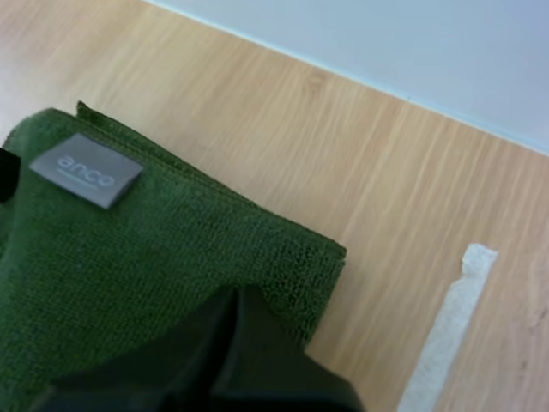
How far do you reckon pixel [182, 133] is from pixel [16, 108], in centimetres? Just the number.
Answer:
11.5
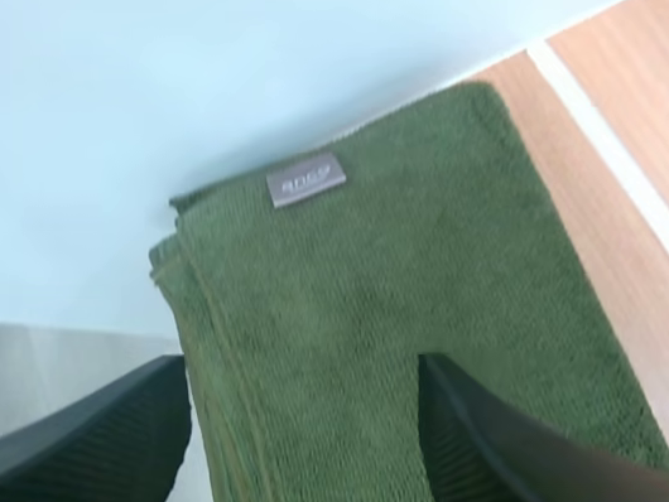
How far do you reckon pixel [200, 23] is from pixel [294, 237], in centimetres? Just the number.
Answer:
8.9
